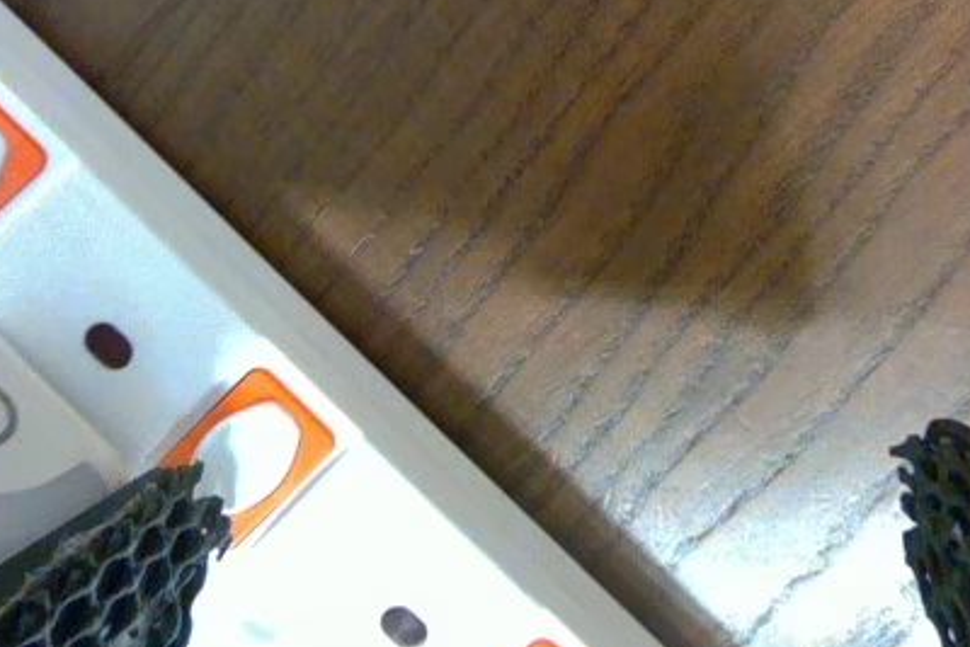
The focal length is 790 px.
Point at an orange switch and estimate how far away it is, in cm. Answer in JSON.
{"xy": [260, 434], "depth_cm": 10.5}
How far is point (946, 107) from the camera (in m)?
0.108
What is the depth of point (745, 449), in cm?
12.0
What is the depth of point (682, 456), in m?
0.121
